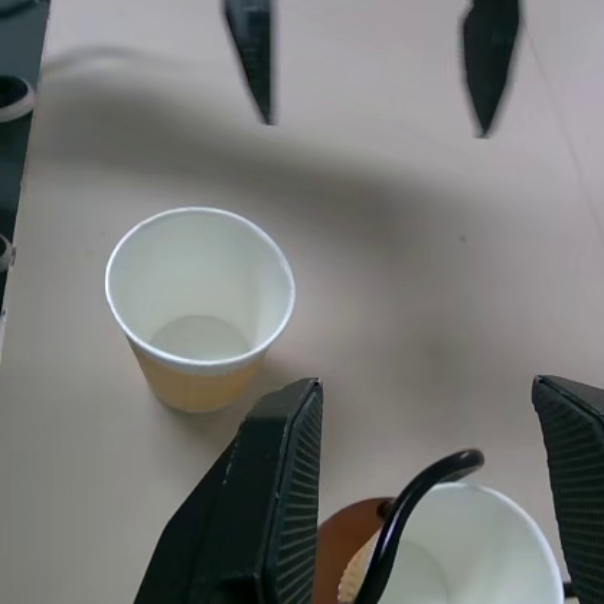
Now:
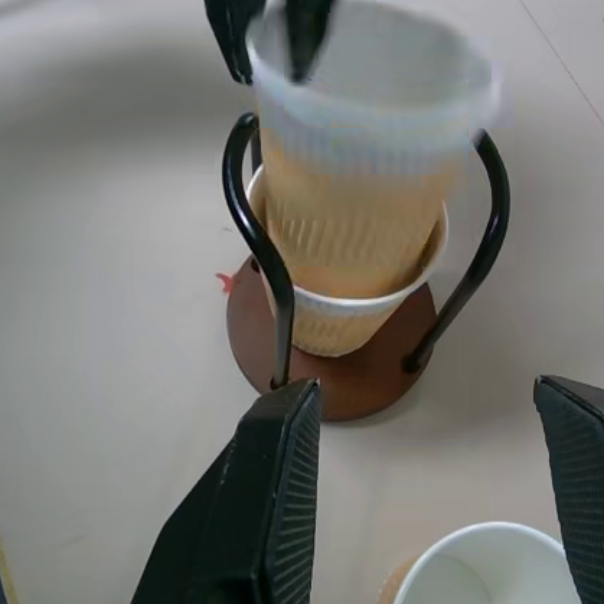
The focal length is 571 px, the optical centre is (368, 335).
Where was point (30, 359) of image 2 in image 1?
[61, 484]
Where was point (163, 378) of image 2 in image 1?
hidden
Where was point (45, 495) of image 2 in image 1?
out of view
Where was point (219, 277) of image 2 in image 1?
hidden
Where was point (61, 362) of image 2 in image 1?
[88, 496]
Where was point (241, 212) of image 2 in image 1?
moved
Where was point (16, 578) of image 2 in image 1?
out of view
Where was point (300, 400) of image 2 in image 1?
on the gripper
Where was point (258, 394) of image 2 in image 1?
hidden
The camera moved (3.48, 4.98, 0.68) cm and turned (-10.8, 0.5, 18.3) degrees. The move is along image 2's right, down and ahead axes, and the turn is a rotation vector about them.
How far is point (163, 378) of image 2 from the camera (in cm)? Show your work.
In image 1: hidden, so can't triangulate
Estimated depth ~ 27.1 cm
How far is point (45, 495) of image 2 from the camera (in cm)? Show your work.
In image 1: out of view, so can't triangulate
Estimated depth ~ 24.5 cm
